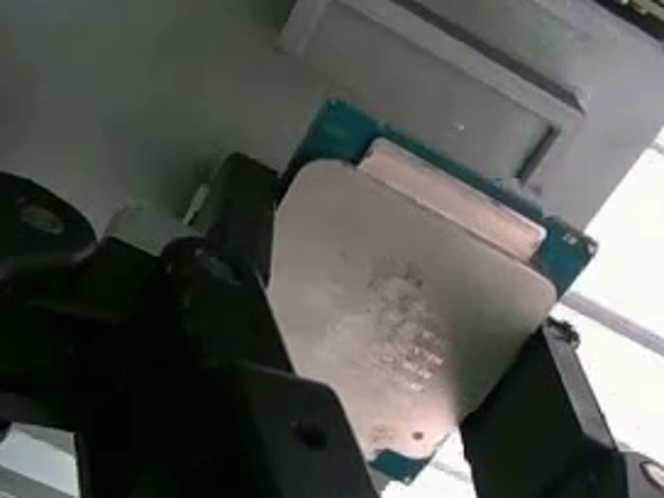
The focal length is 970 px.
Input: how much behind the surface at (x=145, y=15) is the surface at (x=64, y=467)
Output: roughly 5.7 centimeters
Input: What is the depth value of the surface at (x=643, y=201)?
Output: roughly 20.8 centimeters
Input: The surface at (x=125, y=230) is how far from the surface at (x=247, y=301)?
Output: roughly 2.3 centimeters
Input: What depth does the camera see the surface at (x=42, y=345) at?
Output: roughly 10.2 centimeters
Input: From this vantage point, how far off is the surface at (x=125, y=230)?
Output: roughly 11.9 centimeters
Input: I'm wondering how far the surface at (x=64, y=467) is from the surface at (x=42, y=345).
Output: roughly 15.6 centimeters
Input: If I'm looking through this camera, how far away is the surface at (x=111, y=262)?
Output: roughly 11.2 centimeters
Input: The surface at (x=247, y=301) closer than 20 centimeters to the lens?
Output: yes
